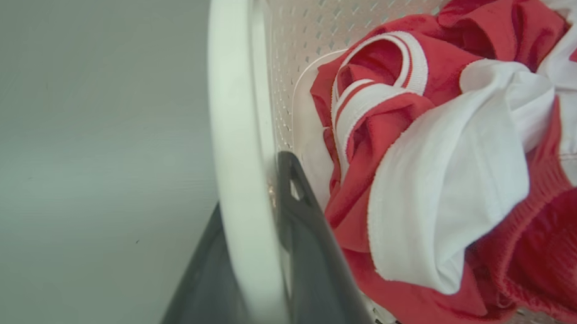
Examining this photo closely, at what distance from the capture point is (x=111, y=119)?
1.135 feet

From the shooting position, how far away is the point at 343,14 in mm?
198

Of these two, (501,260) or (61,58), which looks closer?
(501,260)

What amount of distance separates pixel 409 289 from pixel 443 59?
122mm

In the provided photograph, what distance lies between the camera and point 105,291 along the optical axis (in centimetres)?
32.2

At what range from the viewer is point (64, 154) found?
1.091 ft

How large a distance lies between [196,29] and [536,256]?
0.385 metres

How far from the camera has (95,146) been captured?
33.9 centimetres

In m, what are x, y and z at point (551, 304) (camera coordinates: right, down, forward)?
(0.121, 0.066, 0.145)

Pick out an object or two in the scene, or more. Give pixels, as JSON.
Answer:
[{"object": "garment", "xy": [477, 162]}]

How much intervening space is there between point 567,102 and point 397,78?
0.076m

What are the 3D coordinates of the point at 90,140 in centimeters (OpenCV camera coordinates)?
(-23.2, -2.5, 33.9)

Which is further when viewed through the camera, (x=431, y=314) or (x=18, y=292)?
(x=18, y=292)

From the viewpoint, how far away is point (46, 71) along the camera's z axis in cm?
34.3

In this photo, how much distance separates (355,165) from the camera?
15.1cm

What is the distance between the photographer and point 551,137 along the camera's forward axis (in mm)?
137

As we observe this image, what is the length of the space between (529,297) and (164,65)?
0.389 m
